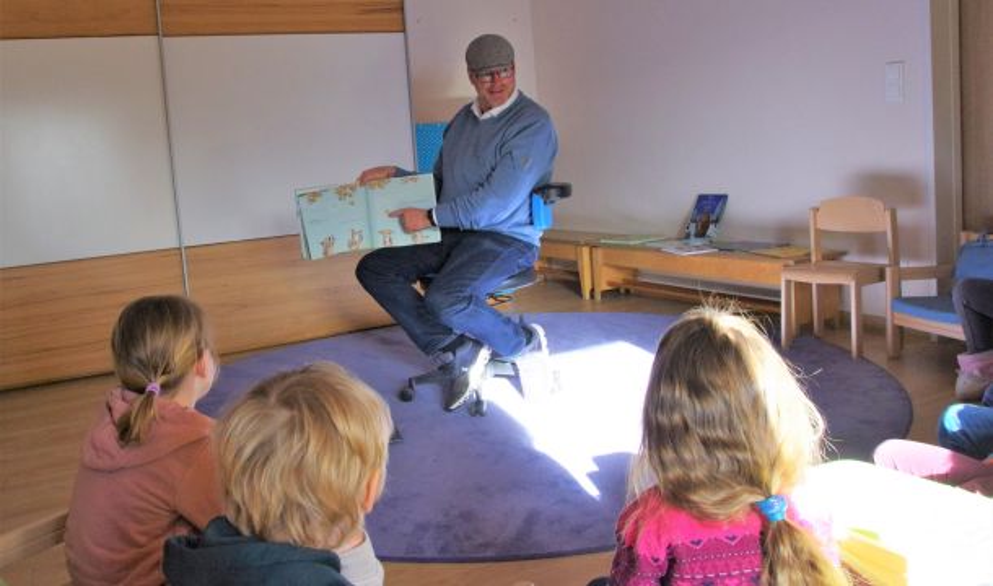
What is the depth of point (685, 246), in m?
5.215
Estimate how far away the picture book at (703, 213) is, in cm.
540.6
